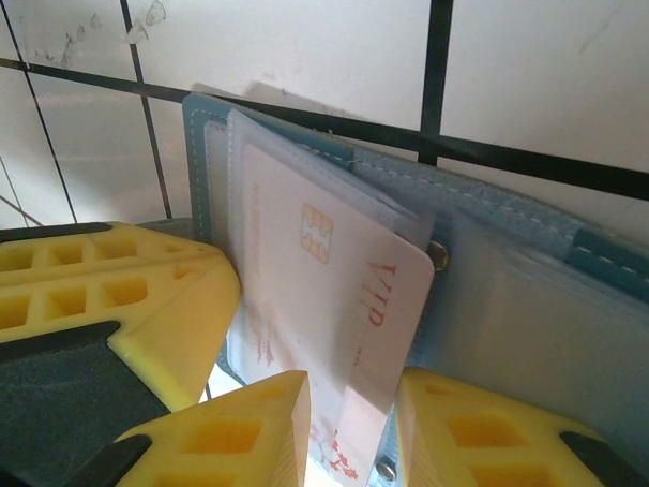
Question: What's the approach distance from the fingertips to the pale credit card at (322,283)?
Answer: About 0.013 m

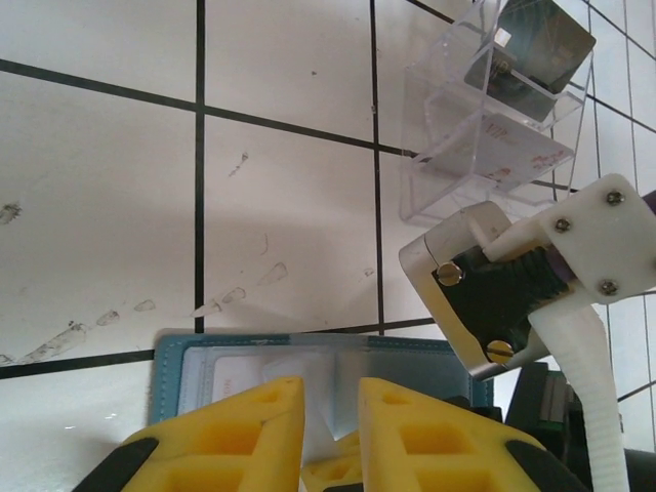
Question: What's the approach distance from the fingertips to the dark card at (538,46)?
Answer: About 0.187 m

